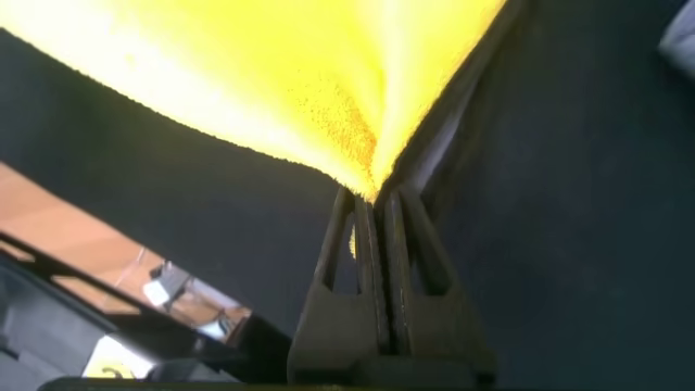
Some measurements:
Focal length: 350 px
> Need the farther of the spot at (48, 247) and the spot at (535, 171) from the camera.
The spot at (48, 247), by depth.
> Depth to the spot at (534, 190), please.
The spot at (534, 190) sits about 20.3 cm away.
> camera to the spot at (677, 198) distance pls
Close to 18.9 cm.
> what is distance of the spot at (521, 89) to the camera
Close to 18.7 cm.
